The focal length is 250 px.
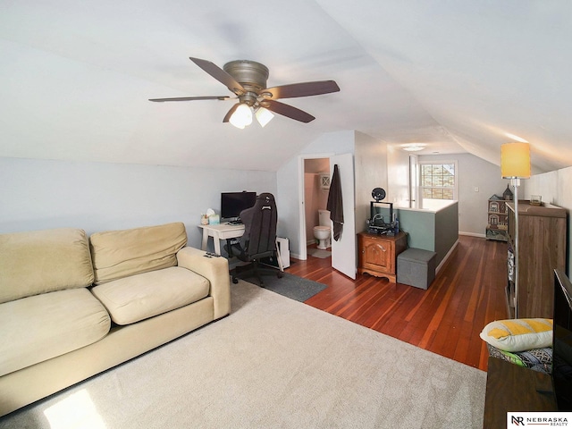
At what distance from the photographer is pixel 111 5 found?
1.29 meters

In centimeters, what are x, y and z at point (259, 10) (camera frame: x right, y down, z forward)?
(-13, -102, 128)

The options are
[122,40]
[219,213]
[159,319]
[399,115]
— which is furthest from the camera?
[219,213]

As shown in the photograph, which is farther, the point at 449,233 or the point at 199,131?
the point at 449,233

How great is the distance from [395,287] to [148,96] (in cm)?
364

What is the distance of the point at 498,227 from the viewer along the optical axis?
18.5 feet

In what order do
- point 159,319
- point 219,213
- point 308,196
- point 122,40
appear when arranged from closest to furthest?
point 122,40 < point 159,319 < point 219,213 < point 308,196

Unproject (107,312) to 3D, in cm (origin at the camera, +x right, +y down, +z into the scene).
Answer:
(-143, 78, 204)

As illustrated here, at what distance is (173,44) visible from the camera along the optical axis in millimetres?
1618

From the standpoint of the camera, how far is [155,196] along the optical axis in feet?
11.3

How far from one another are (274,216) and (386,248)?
5.43 feet

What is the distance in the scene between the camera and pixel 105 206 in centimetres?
302

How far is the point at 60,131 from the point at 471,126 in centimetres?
388

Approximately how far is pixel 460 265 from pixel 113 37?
5176 millimetres

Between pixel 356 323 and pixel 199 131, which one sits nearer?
pixel 356 323

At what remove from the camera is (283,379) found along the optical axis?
6.17 ft

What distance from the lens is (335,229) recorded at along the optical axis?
13.2 feet

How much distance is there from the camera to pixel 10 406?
1.60m

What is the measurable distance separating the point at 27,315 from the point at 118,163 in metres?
1.86

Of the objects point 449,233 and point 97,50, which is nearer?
point 97,50

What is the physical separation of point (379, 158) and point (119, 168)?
414 centimetres

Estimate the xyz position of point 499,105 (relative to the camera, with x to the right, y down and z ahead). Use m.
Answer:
(1.20, -0.62, 1.44)

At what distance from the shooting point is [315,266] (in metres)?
4.38
